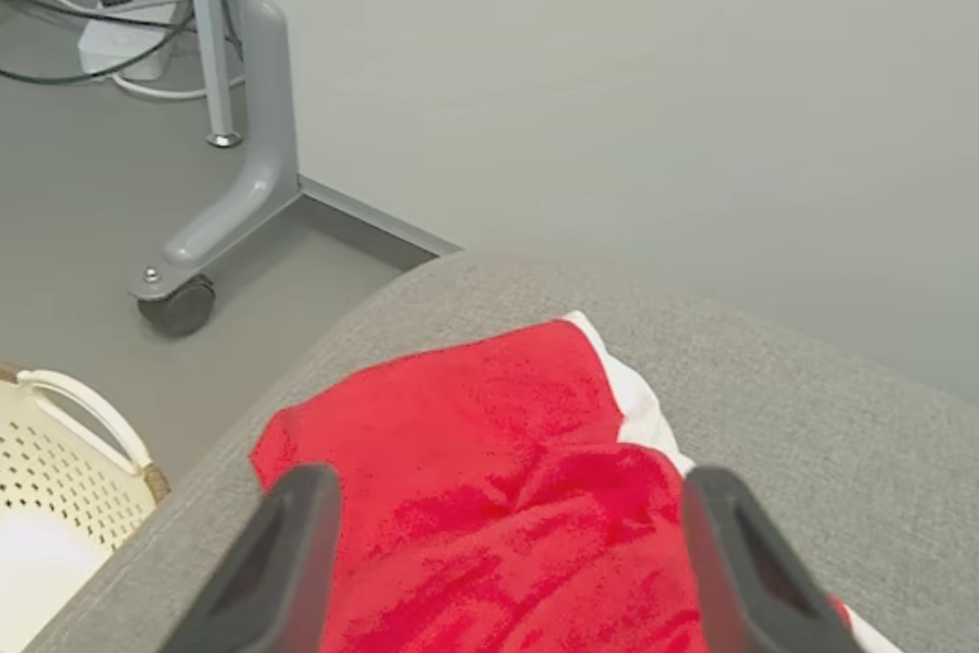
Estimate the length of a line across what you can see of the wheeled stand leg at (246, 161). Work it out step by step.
Physical size ≈ 27.5 cm
Opposite edges: (179, 336), (287, 55)
Size in pixels = √((287 − 179)² + (336 − 55)²) = 301 px
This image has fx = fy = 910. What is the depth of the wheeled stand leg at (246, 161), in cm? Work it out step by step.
Distance = focal length × physical size ÷ size in pixels = 910 × 27.5 ÷ 301 = 83.1 cm
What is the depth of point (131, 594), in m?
0.290
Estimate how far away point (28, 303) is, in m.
0.875
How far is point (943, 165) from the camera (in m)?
0.583
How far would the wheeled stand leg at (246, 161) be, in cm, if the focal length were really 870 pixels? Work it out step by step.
Distance = focal length × physical size ÷ size in pixels = 870 × 27.5 ÷ 301 = 79.5 cm
